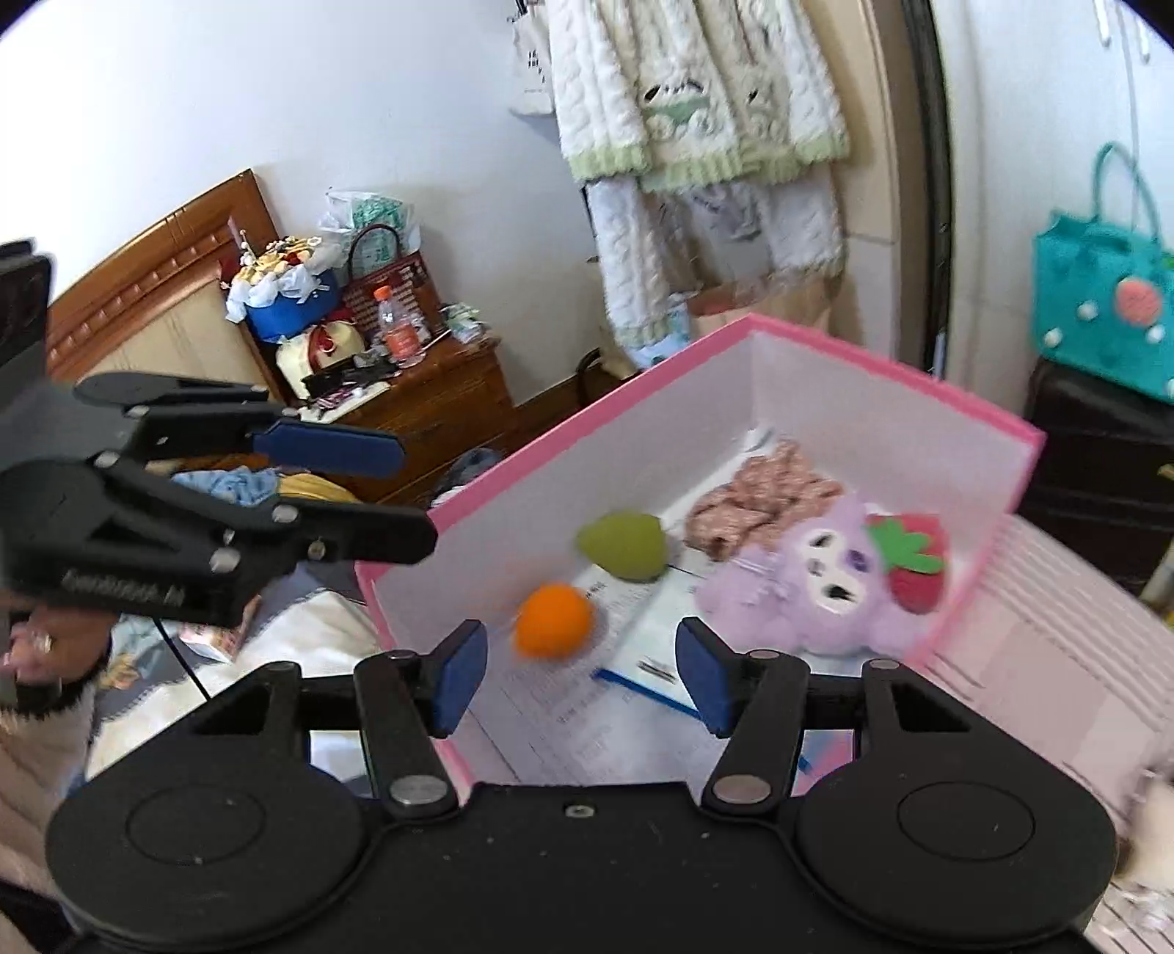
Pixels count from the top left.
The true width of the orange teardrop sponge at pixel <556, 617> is 4.1 cm.
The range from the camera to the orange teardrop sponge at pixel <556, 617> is 29.3 cm.
